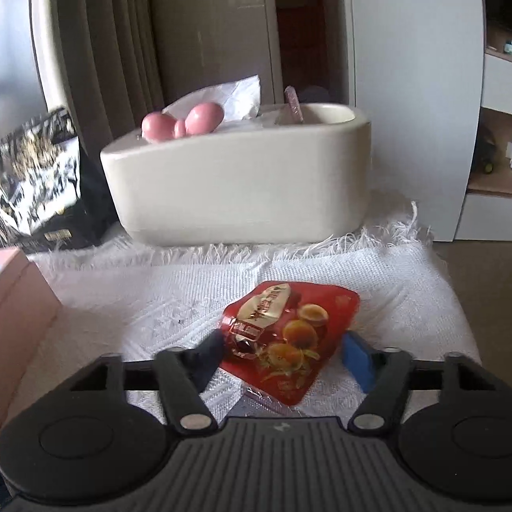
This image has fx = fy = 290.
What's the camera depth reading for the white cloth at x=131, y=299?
Around 20.2 centimetres.
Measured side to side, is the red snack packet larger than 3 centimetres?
yes
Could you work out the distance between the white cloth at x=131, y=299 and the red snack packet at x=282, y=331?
Looks like 12.7 centimetres.
